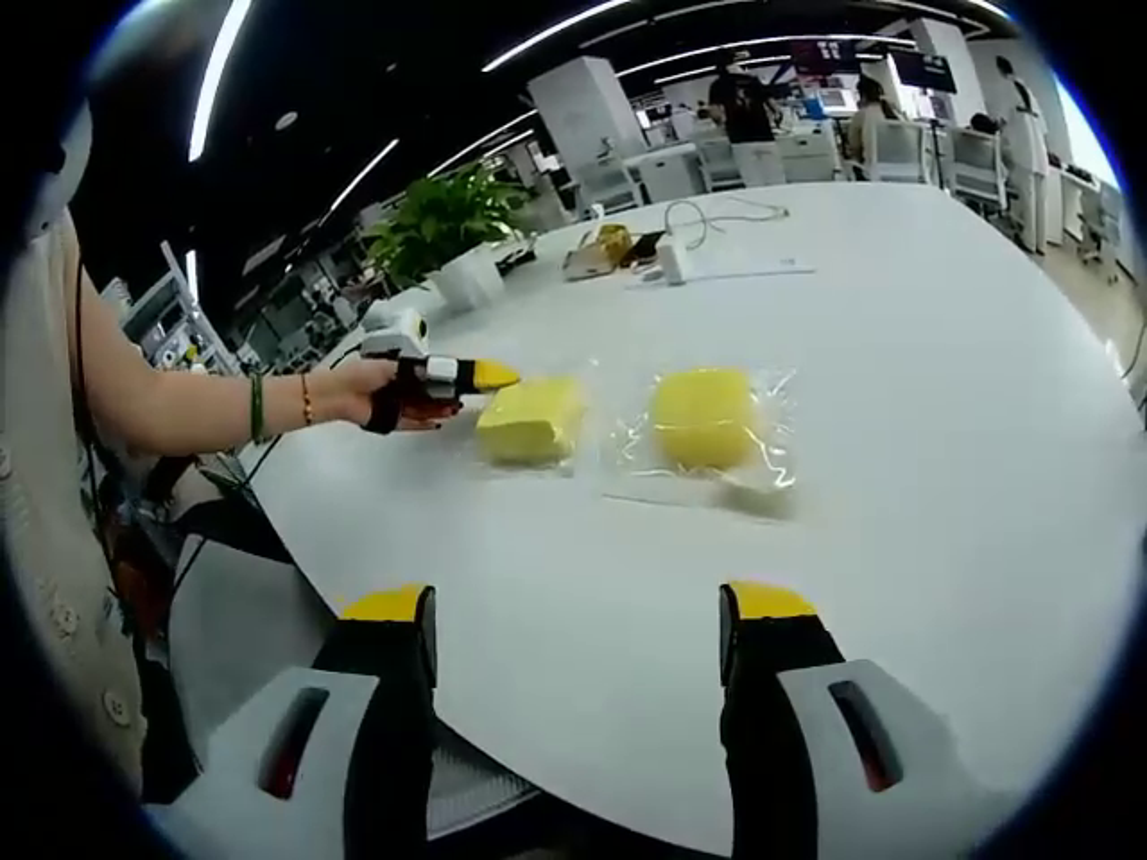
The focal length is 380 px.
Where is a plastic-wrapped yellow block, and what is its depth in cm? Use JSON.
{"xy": [531, 421], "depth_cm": 32.5}
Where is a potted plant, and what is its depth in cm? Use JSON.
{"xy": [443, 224], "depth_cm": 65.7}
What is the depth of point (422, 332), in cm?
41.6
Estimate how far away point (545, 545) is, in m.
0.271
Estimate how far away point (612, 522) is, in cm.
26.3
